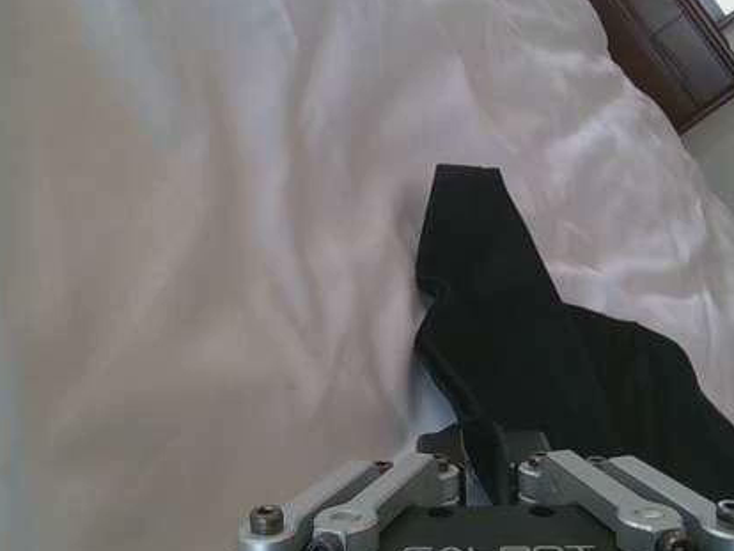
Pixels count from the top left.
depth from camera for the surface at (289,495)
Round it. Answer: I'd say 18 cm.
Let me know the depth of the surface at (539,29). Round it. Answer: The depth is 83 cm.
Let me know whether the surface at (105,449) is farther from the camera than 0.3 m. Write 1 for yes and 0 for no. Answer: 0
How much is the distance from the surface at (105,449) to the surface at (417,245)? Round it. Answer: About 18 cm apart.
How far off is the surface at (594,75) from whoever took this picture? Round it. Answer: Roughly 102 cm from the viewpoint.
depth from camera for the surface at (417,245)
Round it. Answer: Maybe 30 cm.
